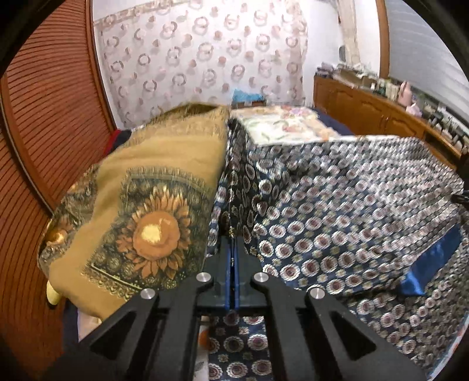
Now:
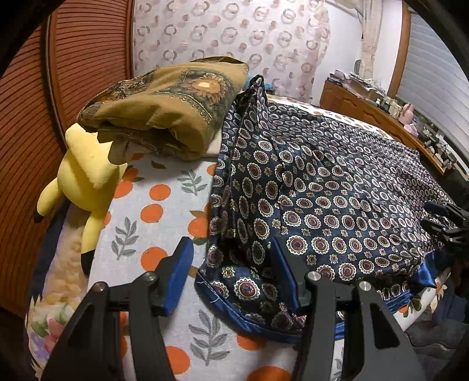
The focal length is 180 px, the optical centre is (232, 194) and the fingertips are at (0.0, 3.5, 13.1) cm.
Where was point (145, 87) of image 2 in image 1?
[92, 204]
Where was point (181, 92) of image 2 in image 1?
[119, 271]
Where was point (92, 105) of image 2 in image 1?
[44, 251]
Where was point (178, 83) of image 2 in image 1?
[115, 228]
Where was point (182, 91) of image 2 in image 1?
[120, 269]
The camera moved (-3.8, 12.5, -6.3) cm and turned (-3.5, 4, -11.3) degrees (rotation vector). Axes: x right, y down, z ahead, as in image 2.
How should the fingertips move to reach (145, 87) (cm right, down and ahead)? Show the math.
In image 1: (92, 204)
Lens distortion: too large to triangulate
Estimated depth ≈ 20.5 cm
Right of the camera ≈ -12.6 cm
Down from the camera ≈ -15.5 cm
Offset = (right, down, depth) - fingertips = (-12.6, -15.5, 20.5) - (0.0, 3.5, 13.1) = (-12.6, -19.0, 7.4) cm
Between the fingers? no
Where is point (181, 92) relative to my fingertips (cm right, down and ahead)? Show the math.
In image 1: (119, 271)
Lens distortion: too large to triangulate
Estimated depth ≈ 15.1 cm
Right of the camera ≈ -5.0 cm
Down from the camera ≈ -10.0 cm
Offset = (right, down, depth) - fingertips = (-5.0, -10.0, 15.1) - (0.0, 3.5, 13.1) = (-5.0, -13.5, 2.0) cm
Between the fingers? no
